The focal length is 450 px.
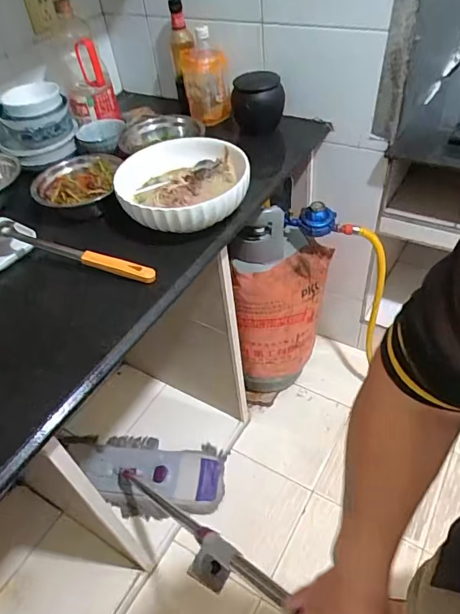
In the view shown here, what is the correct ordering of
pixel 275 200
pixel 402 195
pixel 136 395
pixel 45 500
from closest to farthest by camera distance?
pixel 275 200
pixel 402 195
pixel 45 500
pixel 136 395

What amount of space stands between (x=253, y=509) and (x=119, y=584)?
0.378m

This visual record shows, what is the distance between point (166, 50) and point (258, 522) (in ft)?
4.033

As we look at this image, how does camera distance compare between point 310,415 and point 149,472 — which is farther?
point 310,415

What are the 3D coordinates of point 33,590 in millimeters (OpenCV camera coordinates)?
(-489, 707, 1113)

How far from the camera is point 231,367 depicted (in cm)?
126.5

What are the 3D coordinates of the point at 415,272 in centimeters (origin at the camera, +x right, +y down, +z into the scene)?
(65.1, -12.1, 159.6)

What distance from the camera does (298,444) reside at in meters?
1.341

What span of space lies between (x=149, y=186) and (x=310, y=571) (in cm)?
97.7

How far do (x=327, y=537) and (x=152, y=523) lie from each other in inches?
17.95

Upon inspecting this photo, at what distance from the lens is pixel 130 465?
126.6 centimetres

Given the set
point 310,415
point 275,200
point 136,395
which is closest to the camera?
point 275,200

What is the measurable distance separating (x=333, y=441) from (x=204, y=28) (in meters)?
1.132

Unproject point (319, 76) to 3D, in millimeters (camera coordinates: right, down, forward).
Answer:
(246, -629, 1259)

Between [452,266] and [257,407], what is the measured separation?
3.976ft

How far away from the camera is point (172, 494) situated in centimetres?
120.4

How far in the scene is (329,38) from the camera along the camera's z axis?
3.559ft

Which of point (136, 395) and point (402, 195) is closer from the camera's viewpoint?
point (402, 195)

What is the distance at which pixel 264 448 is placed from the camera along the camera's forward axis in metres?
1.329

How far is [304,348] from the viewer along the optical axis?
49.93 inches

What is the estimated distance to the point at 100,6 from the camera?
1.234 m

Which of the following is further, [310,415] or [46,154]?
[310,415]

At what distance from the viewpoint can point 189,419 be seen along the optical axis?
1378 millimetres
